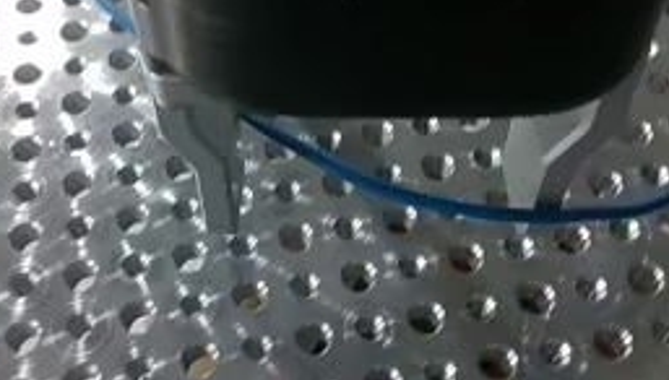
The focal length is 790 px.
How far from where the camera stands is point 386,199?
215mm

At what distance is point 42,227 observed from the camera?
213 millimetres

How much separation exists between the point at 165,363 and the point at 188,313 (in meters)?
0.014

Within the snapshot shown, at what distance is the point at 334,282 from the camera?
0.667 feet

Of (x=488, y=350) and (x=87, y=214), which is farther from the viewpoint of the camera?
(x=87, y=214)

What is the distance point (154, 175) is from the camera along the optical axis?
221 millimetres

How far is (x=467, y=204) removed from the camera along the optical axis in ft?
0.668

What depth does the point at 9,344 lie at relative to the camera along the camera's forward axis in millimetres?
196

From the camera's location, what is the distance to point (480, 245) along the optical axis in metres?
0.208

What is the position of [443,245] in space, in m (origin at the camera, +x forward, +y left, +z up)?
(0.208, -0.029, -0.015)

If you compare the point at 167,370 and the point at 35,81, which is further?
the point at 35,81

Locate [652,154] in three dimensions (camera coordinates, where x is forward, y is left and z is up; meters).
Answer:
(0.221, -0.088, 0.010)

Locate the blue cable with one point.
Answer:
(409,196)

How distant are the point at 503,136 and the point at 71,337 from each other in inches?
5.04

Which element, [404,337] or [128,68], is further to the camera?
[128,68]

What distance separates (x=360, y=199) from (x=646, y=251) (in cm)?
7.5

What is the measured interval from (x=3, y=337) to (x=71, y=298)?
0.018 metres

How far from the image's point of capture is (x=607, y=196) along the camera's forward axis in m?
0.215
